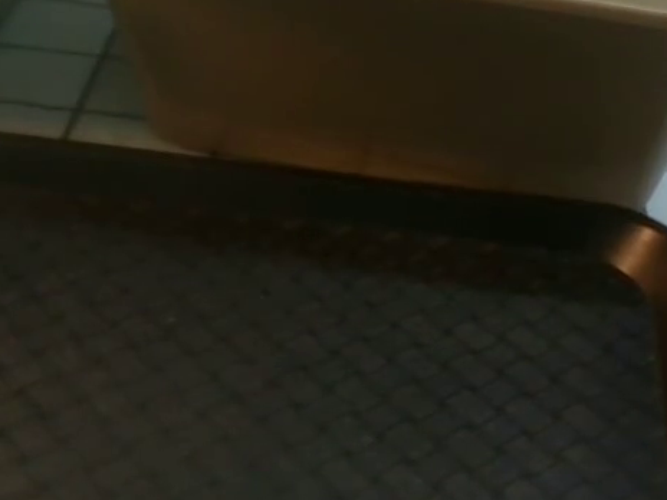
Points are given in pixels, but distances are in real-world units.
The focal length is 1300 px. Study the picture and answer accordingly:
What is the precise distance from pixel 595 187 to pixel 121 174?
5.65 inches

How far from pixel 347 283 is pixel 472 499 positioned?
0.084m

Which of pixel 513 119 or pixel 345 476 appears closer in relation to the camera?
pixel 345 476

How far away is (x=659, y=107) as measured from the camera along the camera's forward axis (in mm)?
366

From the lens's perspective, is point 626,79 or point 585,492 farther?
point 626,79

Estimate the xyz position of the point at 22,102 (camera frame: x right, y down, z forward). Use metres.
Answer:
(-0.098, -0.047, 0.435)

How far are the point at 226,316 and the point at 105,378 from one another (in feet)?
0.119

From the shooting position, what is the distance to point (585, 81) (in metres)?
0.363

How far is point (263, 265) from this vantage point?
14.40 inches

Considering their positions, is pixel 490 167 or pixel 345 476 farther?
pixel 490 167

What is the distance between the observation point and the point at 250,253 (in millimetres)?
370

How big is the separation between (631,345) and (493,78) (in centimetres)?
8.7

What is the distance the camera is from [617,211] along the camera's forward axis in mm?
376

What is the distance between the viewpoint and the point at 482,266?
1.211ft

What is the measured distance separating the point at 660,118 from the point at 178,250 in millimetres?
142

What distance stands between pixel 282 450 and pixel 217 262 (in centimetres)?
7.5

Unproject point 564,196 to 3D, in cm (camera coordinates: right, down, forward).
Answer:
(7.3, -1.7, 40.7)

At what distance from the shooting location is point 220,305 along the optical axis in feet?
1.152

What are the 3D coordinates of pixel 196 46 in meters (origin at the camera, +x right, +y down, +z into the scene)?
(-0.039, -0.059, 0.387)

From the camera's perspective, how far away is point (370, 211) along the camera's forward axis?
0.385m

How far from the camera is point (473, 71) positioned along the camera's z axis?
36.8cm
